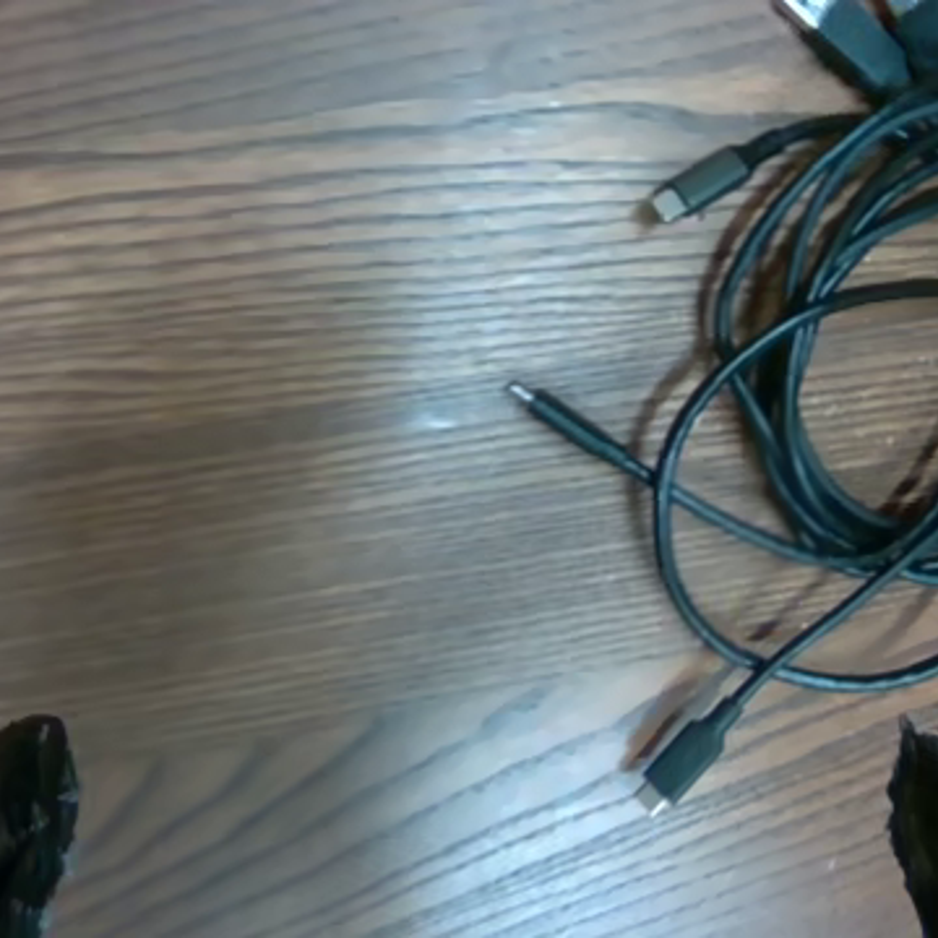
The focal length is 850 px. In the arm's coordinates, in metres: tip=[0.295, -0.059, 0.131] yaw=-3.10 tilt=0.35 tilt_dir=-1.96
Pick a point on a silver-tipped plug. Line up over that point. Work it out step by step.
Silver-tipped plug: pixel (676, 194)
Spot straight below the gripper: (416, 521)
Offset right in the image ≈ 0.069 m
Offset up in the image ≈ 0.088 m
Image right, in the arm's axes = (cos(yaw), sin(yaw)) = (cos(-3.10), sin(-3.10)) = (-0.999, -0.042)
Image up, in the arm's axes = (-sin(yaw), cos(yaw)) = (0.042, -0.999)
Move = offset right × image right + offset up × image up = 0.069 × (-0.999, -0.042) + 0.088 × (0.042, -0.999) = (-0.065, -0.091) m
Target = tip + move = (0.295, -0.059) + (-0.065, -0.091) = (0.230, -0.150) m
Distance to move = √((-0.065)² + (-0.091)²) = 0.112 m
Lined up already (within 0.02 m)? 0.112 ≥ 0.02, so no
